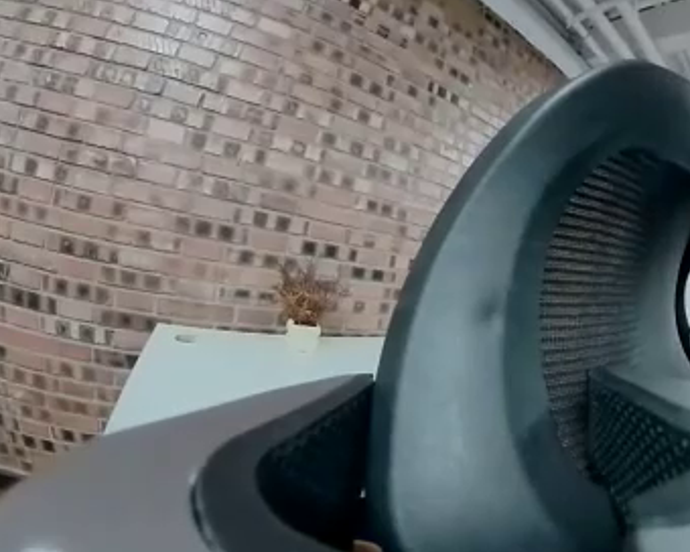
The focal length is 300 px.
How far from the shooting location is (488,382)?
68 mm

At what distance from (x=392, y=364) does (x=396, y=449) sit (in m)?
0.021

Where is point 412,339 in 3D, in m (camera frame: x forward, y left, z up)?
(0.070, -0.015, -0.015)

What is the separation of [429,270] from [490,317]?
0.063 feet

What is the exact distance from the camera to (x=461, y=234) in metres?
0.067

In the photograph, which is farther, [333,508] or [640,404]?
[333,508]

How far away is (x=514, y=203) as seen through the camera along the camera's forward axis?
2.59 inches

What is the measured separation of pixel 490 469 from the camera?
0.067 m

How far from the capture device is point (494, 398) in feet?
0.224

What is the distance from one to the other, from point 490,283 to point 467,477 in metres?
0.050

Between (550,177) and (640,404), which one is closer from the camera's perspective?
(640,404)

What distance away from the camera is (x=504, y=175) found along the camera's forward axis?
65mm

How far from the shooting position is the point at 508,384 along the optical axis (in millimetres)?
69

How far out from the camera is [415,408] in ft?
0.226

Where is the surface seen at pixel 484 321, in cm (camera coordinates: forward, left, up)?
(6.8, -3.2, -1.2)

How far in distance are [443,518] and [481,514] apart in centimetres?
1.0

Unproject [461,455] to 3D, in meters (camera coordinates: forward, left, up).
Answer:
(0.067, -0.026, -0.045)

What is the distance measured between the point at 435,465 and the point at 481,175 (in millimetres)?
72

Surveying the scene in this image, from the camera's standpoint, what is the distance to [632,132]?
6.4cm
